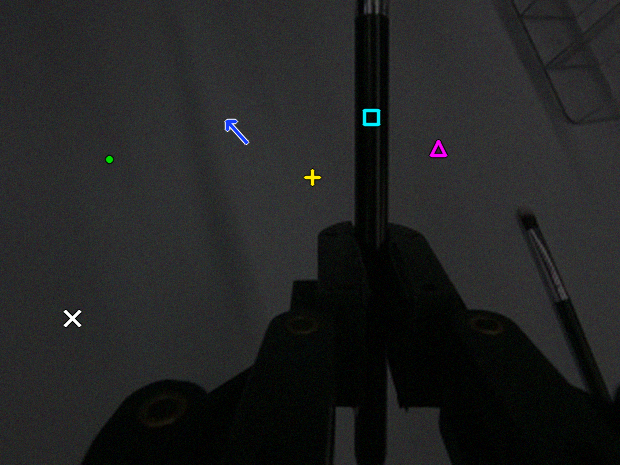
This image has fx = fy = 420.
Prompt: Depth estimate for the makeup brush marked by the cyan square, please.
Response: About 3.1 inches from the camera.

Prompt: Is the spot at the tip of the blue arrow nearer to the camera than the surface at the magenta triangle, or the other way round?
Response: That would be the spot at the tip of the blue arrow.

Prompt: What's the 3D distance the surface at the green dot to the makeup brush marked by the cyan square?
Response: Looks like 5.2 inches.

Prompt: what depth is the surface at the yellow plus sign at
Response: Somewhere near 7.8 inches.

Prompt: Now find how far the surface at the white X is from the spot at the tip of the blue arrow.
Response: Around 4.0 inches.

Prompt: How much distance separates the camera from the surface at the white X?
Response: 6.0 inches, roughly.

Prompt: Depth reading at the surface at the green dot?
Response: It's 6.8 inches away.

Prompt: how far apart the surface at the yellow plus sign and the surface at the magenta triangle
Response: It comes to 3.0 inches.

